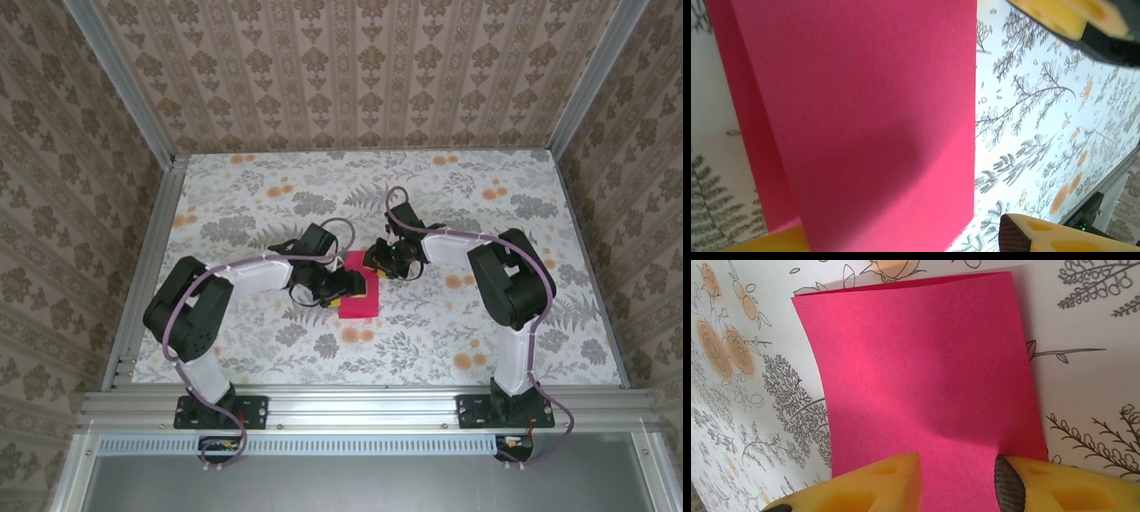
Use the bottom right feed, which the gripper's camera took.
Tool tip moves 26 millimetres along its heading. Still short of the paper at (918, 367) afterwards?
No.

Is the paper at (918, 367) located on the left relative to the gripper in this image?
Yes.

